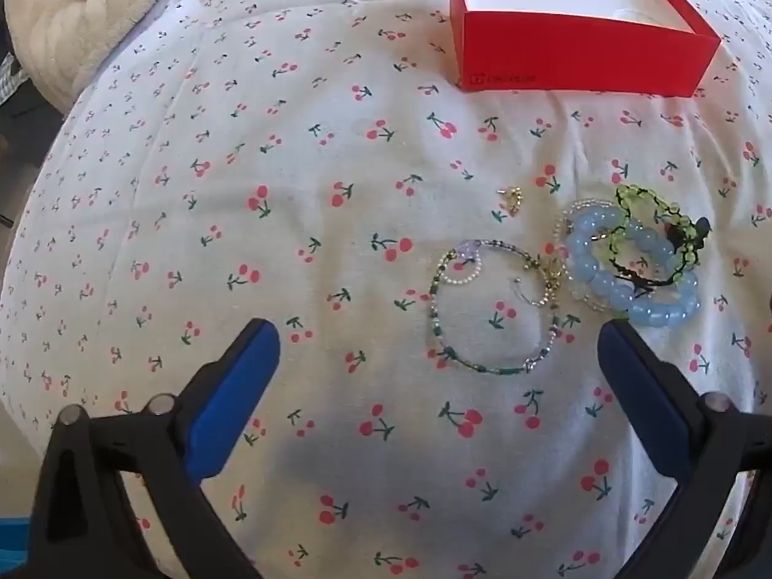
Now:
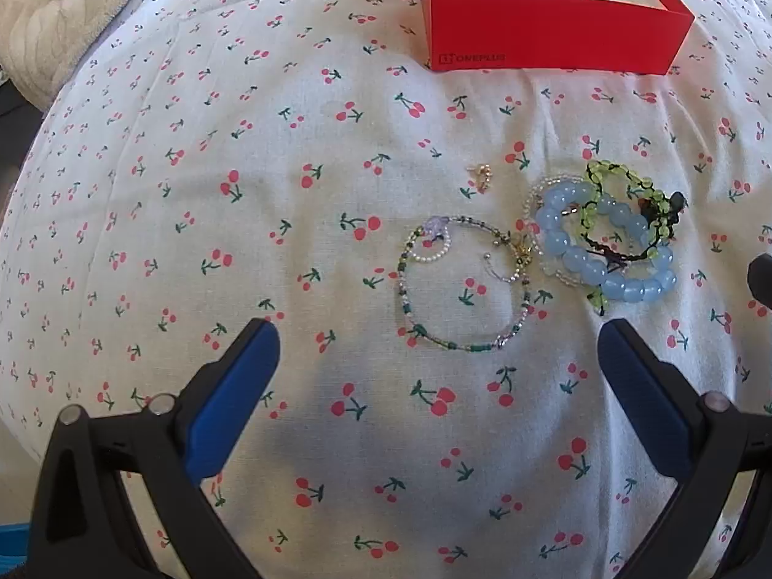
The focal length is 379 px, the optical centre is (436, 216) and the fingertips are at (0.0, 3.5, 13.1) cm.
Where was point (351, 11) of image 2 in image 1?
[381, 27]
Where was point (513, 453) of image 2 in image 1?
[537, 474]
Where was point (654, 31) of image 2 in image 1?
[681, 54]
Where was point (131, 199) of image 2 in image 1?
[155, 209]
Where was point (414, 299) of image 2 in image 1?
[444, 321]
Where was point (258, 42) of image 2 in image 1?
[286, 55]
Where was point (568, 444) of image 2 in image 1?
[591, 466]
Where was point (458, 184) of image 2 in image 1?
[489, 206]
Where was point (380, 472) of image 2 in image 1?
[404, 491]
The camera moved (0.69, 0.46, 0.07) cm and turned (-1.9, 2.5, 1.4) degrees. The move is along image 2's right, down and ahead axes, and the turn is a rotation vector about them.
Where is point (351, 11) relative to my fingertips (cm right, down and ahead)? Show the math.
Same point in image 1: (381, 27)
Lens distortion: too large to triangulate
Depth by eye ≈ 23.4 cm
Right of the camera ≈ -5.9 cm
Down from the camera ≈ -14.4 cm
Offset = (right, down, depth) - fingertips = (-5.9, -14.4, 23.4) - (0.0, 3.5, 13.1) = (-5.9, -17.9, 10.3) cm
Is that point where the fingertips would close? no
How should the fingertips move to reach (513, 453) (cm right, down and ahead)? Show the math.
Same point in image 1: (537, 474)
Lens distortion: too large to triangulate
Depth by eye ≈ 12.7 cm
Right of the camera ≈ 3.1 cm
Down from the camera ≈ 9.4 cm
Offset = (right, down, depth) - fingertips = (3.1, 9.4, 12.7) - (0.0, 3.5, 13.1) = (3.1, 5.9, -0.4) cm
Is that point where the fingertips would close? no
